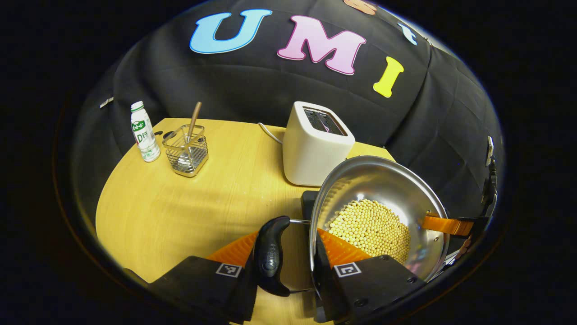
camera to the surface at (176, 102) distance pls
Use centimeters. About 45.9cm
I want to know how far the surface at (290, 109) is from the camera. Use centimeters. About 63.1cm
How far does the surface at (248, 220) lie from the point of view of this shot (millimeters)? About 265mm
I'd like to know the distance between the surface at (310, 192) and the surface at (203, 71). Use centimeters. About 67.2cm
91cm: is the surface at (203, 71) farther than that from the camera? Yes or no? No
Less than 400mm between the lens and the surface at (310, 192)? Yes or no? Yes
